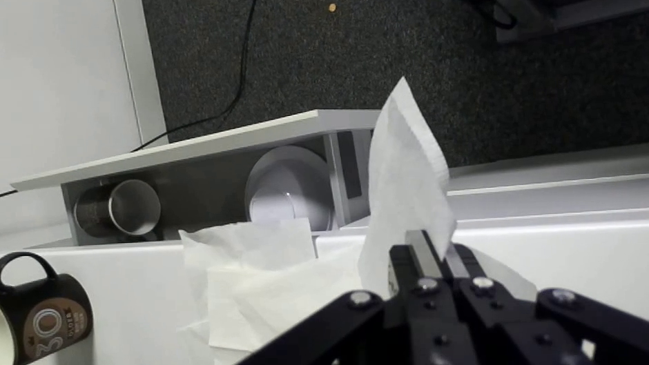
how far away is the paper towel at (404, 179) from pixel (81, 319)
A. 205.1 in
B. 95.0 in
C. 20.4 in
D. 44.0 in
C. 20.4 in
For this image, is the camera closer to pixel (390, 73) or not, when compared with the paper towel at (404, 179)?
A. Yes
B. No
B. No
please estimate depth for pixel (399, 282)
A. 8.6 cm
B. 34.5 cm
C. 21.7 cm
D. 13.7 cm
D. 13.7 cm
